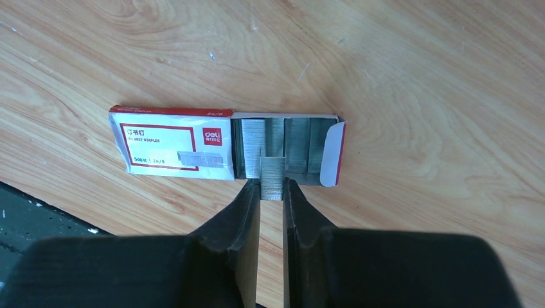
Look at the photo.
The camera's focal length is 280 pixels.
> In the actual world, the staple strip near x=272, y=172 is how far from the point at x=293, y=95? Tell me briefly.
About 41 mm, straight-line.
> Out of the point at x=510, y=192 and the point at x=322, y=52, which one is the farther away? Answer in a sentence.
The point at x=510, y=192 is deeper.
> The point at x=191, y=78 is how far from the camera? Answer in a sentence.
I'd estimate 144 mm.
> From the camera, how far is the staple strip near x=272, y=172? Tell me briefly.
Close to 145 mm.
